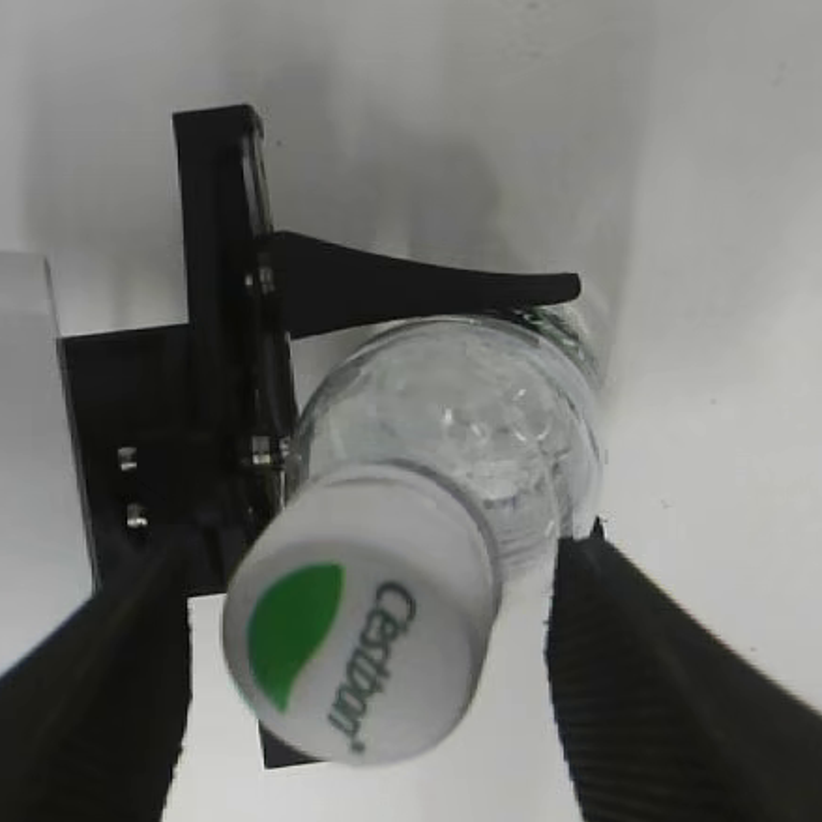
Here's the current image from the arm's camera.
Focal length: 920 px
Does a band rising from the image's bottom edge touch the bottle @ (461, 448) before it touches the white cap @ (362, 603)?
no
In a Cartesian frame with y pointing up over the image, would subtracting the y of the bottle @ (461, 448) from the y of the white cap @ (362, 603) give a positive or negative number?
negative
